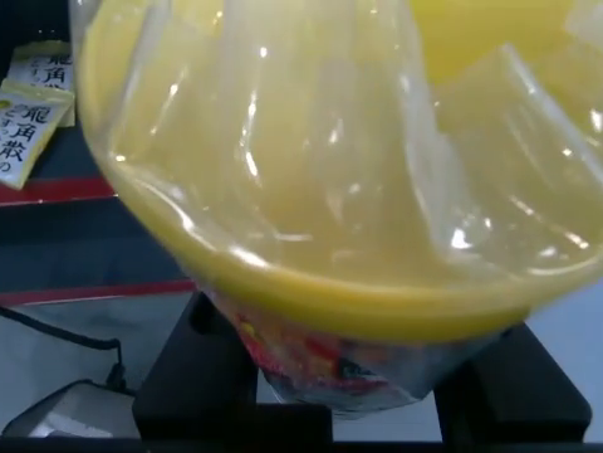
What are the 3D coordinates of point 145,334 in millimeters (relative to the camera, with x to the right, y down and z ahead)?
(-403, 277, 1054)

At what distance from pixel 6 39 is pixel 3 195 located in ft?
1.01

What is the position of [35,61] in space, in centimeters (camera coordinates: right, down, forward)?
(-47.1, -29.3, 72.5)

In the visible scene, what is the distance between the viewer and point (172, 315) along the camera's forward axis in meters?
1.06

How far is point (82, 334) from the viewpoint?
3.416 feet

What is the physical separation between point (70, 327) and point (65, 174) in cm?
55.7

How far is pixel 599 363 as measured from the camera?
1.10 metres

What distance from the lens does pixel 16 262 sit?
1012 mm

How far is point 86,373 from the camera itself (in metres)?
1.01

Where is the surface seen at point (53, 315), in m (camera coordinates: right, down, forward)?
(-0.633, 0.227, 1.044)

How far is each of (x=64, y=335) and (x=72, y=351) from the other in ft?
0.15

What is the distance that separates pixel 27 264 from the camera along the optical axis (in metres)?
1.01

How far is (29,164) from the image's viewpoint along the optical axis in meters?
0.63

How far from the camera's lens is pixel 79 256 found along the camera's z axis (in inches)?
40.12

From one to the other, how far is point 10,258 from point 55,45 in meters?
0.56

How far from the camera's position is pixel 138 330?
1.05 metres

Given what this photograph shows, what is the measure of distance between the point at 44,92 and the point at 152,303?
572mm
